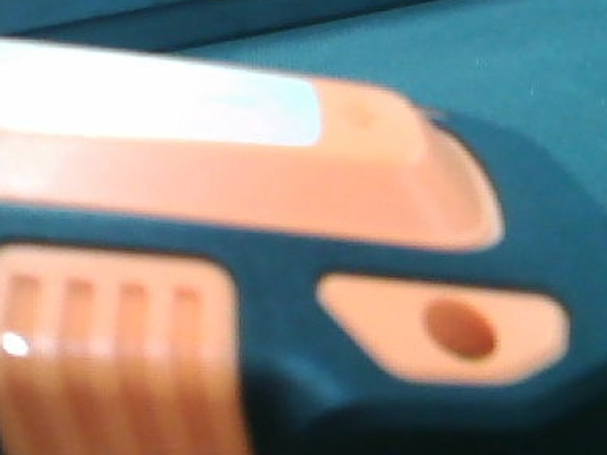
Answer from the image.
The 3D distance between point column 290, row 5 and point column 259, row 30 comes to 3.5 cm.
In this image, the depth of point column 259, row 30 is roughly 67.0 cm.
From the lens, point column 574, row 145 is about 40.7 cm away.
Out of point column 100, row 56 and point column 476, row 332, the one further from the camera is point column 100, row 56.
The z-distance from the camera to point column 290, row 5 is 66.0 cm.
Point column 248, row 151 and point column 574, row 145 are 36.6 cm apart.
Point column 248, row 151 lies at roughly 7.2 cm from the camera.
